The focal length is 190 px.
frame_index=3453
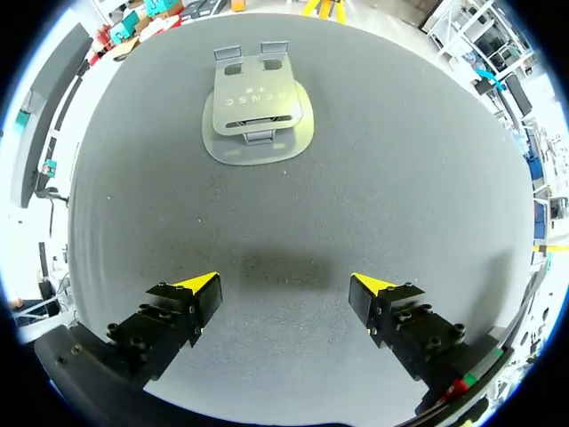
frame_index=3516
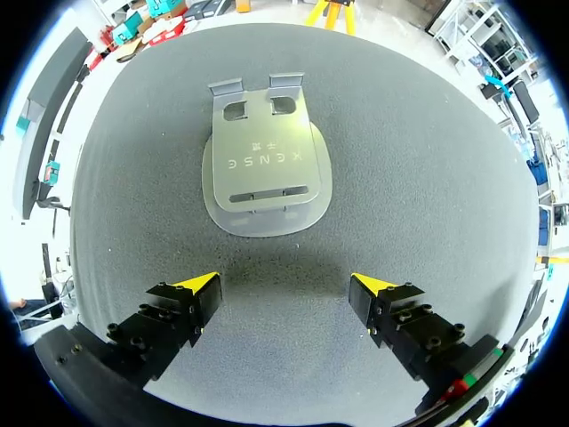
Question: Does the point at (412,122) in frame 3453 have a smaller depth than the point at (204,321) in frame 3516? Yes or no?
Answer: No

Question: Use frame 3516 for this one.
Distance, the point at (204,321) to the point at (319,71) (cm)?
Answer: 19.1 cm

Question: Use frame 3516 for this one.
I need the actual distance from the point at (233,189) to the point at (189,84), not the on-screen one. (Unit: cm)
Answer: 11.3 cm

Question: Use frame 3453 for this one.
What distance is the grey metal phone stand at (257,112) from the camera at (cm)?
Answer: 10.7 cm

